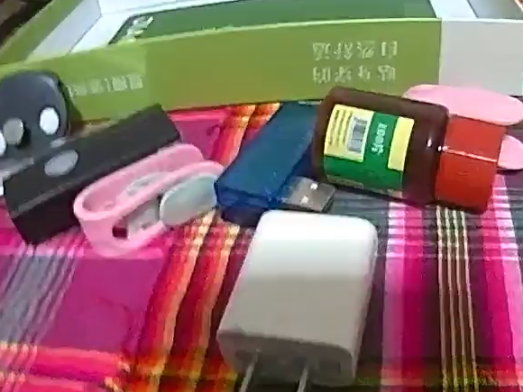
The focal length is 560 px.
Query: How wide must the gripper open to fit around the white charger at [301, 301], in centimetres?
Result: 3.3 cm.
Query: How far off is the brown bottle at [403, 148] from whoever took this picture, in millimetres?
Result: 156 mm.
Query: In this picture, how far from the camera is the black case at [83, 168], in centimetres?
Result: 16.9 cm.
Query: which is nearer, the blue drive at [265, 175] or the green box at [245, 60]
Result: The blue drive.
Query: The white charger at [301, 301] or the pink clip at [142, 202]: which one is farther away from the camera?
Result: The pink clip.
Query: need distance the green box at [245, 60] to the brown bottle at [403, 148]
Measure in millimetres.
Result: 88 mm.
